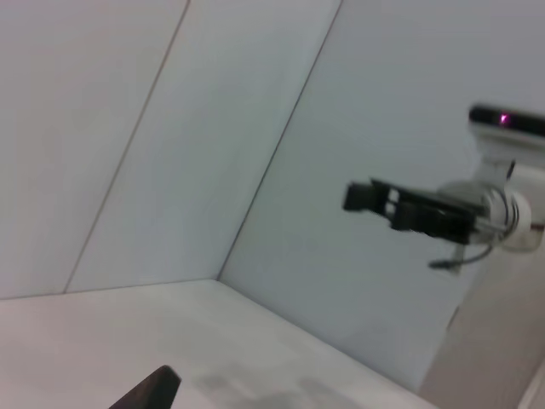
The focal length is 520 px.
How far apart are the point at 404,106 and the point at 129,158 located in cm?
49.7

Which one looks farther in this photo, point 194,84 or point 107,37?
point 194,84

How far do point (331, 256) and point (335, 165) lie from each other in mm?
161

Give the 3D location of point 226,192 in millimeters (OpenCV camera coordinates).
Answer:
(-68, -23, 856)

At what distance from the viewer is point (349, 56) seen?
3.026ft

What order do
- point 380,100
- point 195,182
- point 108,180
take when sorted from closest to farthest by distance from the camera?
point 108,180
point 195,182
point 380,100

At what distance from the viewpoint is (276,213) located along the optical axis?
94.6cm

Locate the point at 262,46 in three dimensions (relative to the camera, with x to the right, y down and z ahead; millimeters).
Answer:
(-6, -235, 761)

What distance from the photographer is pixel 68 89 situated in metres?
0.487

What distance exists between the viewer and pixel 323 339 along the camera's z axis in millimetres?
895

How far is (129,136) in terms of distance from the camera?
0.589 meters

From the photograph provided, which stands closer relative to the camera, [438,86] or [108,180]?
[108,180]

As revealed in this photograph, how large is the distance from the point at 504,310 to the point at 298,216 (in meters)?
1.227

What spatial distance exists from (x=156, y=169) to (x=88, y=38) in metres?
0.209

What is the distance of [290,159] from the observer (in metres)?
0.945

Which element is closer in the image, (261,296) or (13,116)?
(13,116)

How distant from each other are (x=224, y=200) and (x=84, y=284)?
0.294 metres

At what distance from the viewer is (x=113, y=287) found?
0.688 m

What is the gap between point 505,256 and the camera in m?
1.811

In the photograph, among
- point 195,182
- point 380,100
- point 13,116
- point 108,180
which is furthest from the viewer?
point 380,100

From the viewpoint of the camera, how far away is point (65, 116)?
0.497 m

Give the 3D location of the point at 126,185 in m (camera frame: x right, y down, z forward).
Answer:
(-0.167, -0.026, 0.620)

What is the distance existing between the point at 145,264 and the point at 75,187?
21.4 centimetres
